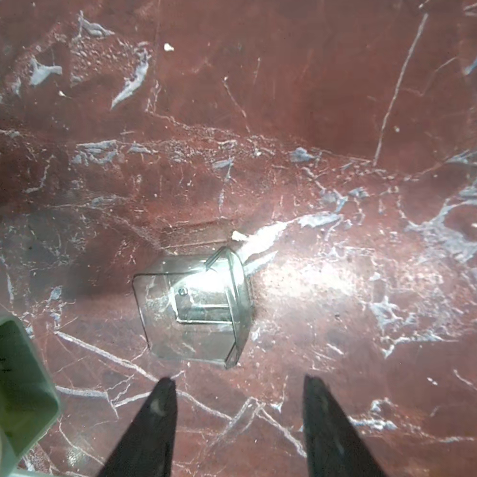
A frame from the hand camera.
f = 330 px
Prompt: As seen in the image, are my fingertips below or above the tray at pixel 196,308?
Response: The fingertips appear below the tray at pixel 196,308 in the image.

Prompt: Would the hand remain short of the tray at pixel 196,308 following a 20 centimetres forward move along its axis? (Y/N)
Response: N

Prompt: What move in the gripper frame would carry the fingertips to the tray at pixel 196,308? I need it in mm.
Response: Move the gripper 27 millimetres to the left, 56 millimetres down and 95 millimetres forward.

